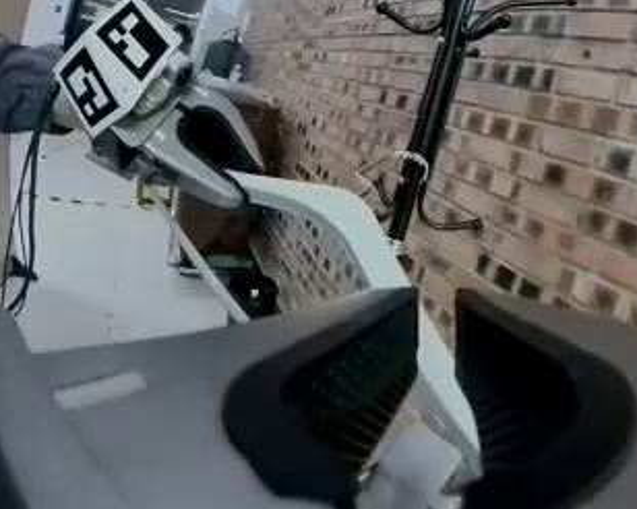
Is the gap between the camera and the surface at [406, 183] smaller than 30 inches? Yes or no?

Yes.

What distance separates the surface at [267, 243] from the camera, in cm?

It's 184.0 centimeters away.

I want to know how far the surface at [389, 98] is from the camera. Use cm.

The depth is 85.1 centimeters.

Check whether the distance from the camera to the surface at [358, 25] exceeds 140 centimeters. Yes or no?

No.

